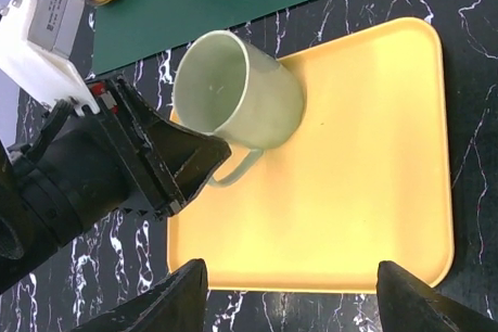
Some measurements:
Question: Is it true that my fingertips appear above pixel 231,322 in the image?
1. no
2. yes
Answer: 2

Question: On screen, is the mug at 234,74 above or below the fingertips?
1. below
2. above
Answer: 2

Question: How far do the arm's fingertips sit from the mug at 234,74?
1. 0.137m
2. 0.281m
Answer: 2

